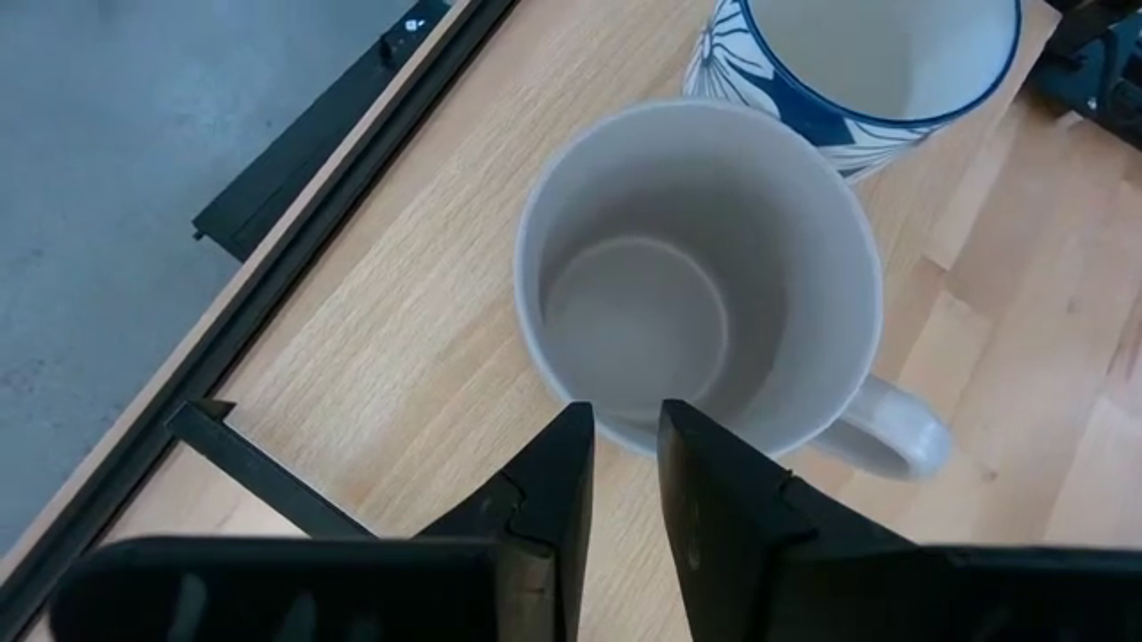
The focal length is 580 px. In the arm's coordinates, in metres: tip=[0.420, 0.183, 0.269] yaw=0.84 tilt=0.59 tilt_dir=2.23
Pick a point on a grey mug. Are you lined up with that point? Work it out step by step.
Grey mug: pixel (703, 268)
Where the gripper would land: (566, 447)
Error right in the image ≈ 0.056 m
Error up in the image ≈ 0.073 m
Image right, in the arm's axes = (cos(yaw), sin(yaw)) = (cos(0.84), sin(0.84)) = (0.667, 0.745)
Image up, in the arm's axes = (-sin(yaw), cos(yaw)) = (-0.745, 0.667)
Move = error right × image right + error up × image up = 0.056 × (0.667, 0.745) + 0.073 × (-0.745, 0.667) = (-0.017, 0.090) m
New position = tip + move = (0.420, 0.183) + (-0.017, 0.090) = (0.403, 0.273) m
Length of the move = √((-0.017)² + 0.090²) = 0.092 m
Lined up (within 0.02 m)? 0.092 ≥ 0.02, so no
